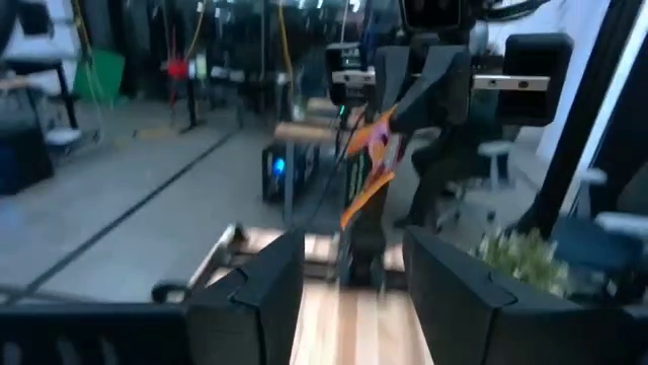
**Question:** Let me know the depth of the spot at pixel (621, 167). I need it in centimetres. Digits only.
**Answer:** 227.8

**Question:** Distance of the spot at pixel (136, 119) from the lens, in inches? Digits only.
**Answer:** 199.2

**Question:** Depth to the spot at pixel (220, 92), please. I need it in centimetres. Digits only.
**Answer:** 509.7

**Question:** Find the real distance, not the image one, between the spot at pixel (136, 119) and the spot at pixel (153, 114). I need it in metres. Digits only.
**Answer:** 0.346

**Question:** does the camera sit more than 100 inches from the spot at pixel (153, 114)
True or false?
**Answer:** True.

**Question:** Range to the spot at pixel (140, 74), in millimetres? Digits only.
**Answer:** 5181

